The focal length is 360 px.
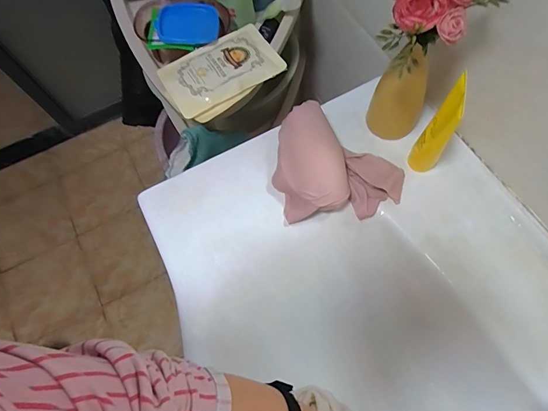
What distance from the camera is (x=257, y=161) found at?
0.537 metres

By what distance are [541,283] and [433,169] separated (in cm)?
19.3

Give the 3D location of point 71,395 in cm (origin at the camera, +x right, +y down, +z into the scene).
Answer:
(-11.6, 10.9, 21.1)

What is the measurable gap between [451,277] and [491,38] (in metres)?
0.285

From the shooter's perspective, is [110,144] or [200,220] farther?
[110,144]

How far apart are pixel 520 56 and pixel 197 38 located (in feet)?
1.482

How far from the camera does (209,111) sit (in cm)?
52.8

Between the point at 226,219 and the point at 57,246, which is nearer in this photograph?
the point at 226,219

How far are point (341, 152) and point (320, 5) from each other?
1.388ft

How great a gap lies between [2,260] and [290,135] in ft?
4.892

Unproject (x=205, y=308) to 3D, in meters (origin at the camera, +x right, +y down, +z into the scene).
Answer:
(-0.087, 0.133, 0.465)

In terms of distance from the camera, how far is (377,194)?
19.13 inches

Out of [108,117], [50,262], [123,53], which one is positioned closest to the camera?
[123,53]

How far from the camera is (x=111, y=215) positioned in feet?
4.831

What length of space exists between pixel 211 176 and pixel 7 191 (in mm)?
1408

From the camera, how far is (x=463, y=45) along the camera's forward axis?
437mm

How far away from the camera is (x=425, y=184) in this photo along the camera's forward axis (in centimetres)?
48.9

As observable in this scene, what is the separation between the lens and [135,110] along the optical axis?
1095 millimetres

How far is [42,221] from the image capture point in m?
1.492

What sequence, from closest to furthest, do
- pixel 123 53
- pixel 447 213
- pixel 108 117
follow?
pixel 447 213, pixel 123 53, pixel 108 117

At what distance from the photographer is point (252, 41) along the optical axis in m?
0.583

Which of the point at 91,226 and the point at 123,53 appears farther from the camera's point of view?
the point at 91,226

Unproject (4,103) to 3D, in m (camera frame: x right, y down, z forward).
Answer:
(-1.213, -0.458, 1.680)
